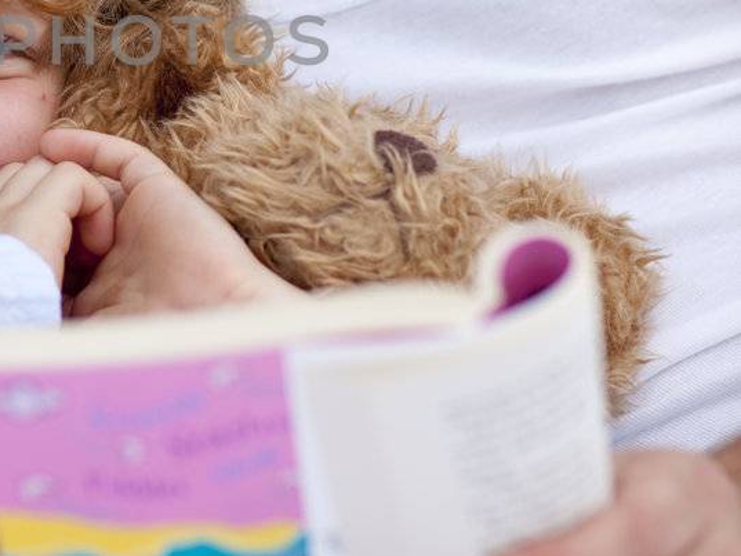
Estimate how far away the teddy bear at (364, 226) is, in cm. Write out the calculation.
Edge pixels: (145, 131), (647, 347)
Real span ≈ 13.0 cm
Span in the image = √((647 − 145)² + (347 − 131)²) = 546 px
Focal length ≈ 4710 px
Depth = focal length × real span / span in the image = 4710 × 13.0 / 546 = 112.1 cm
